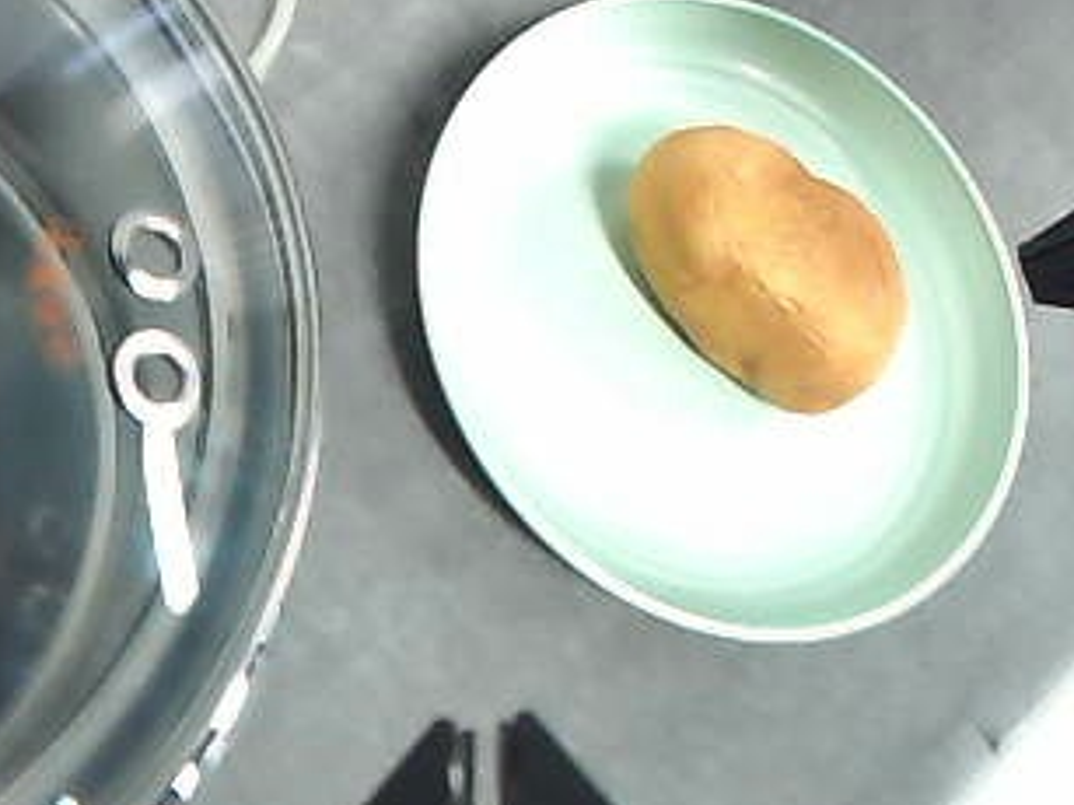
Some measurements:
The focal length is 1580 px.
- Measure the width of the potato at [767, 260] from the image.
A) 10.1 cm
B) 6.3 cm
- B
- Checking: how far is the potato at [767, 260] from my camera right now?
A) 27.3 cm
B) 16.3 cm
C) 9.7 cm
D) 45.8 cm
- D
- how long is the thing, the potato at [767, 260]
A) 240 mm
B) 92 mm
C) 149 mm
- B
